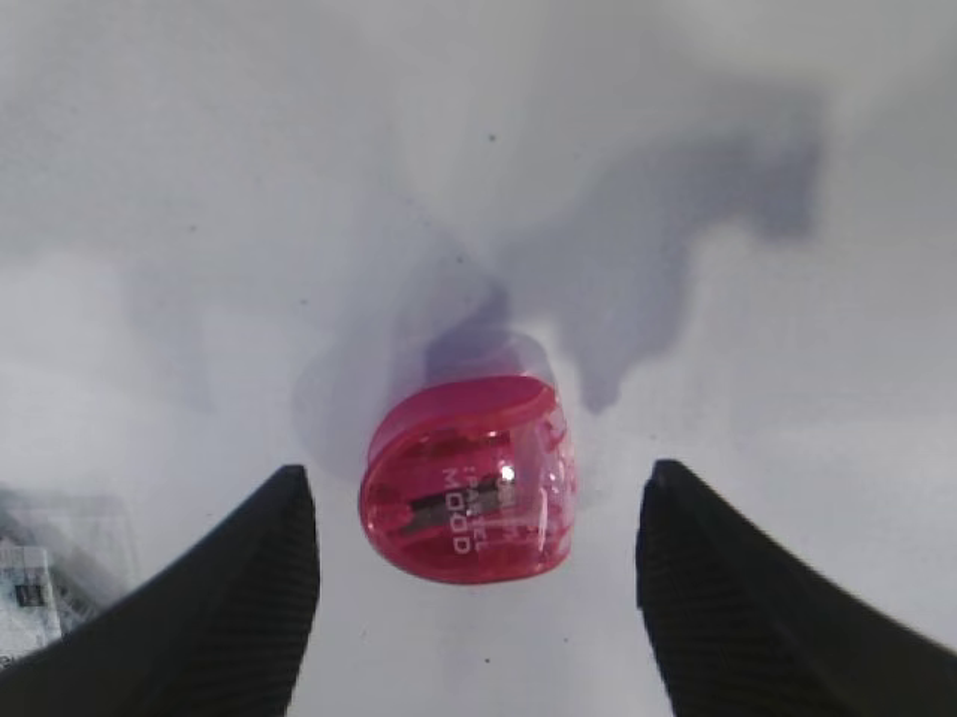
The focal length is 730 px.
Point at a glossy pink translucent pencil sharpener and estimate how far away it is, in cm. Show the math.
Pixel: (467, 484)
Opposite edges: (359, 495), (573, 465)
Size in the image = sqrt((573 - 359)**2 + (495 - 465)**2) = 216 px
True size ~ 4.0 cm
Depth = focal length * true size / size in the image = 730 * 4.0 / 216 = 13.5 cm
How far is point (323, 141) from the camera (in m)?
0.13
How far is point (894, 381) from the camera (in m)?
0.15
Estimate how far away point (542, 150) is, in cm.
13.2
